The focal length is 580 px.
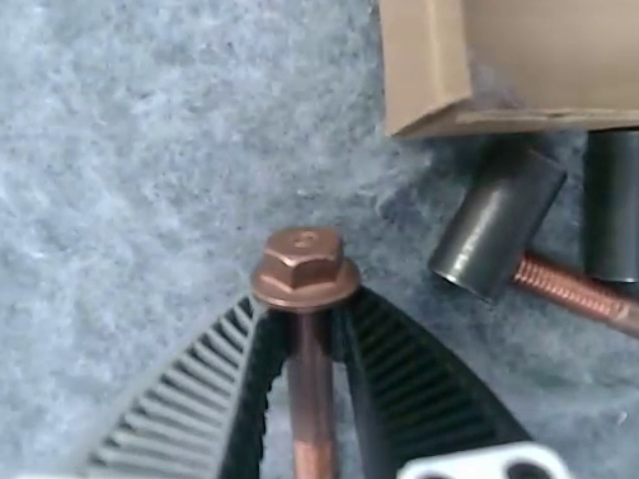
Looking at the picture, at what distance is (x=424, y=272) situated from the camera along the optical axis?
140 millimetres

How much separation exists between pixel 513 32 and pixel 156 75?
8.5 cm

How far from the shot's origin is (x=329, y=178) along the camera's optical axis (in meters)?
0.14

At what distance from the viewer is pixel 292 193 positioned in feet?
0.45

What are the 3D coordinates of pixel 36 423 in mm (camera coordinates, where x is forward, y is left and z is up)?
(141, 67, -43)

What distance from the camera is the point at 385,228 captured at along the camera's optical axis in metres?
0.14

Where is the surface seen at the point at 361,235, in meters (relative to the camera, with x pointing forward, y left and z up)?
(0.138, -0.010, 0.001)

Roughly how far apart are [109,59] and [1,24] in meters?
0.02

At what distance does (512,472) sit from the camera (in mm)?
76

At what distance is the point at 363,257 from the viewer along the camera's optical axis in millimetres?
138

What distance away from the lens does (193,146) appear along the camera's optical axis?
0.13m

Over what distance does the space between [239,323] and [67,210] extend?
54 millimetres

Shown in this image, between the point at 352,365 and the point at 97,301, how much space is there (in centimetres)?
6.5

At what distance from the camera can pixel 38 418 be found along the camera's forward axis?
0.14 metres

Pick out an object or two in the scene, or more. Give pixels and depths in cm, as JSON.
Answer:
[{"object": "copper bolt", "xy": [306, 272], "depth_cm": 10.9}]
